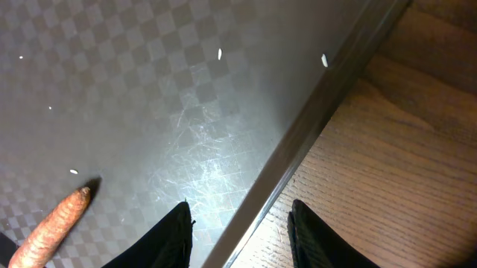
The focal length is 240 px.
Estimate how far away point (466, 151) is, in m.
0.126
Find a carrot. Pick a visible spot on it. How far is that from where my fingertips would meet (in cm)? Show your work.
Where the fingertips would meet: at (235, 221), depth ≈ 9.5 cm
Carrot: at (32, 256), depth ≈ 20.9 cm
Ahead = object depth − fingertip depth = 20.9 − 9.5 = 11.4 cm
Right of the fingertips ≈ -17.7 cm
Down from the fingertips ≈ 7.3 cm
Distance = √(ahead² + right² + down²) = √(11.4² + (-17.7)² + 7.3²) = 22.3 cm
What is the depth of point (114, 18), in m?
0.163
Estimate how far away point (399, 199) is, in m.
0.139
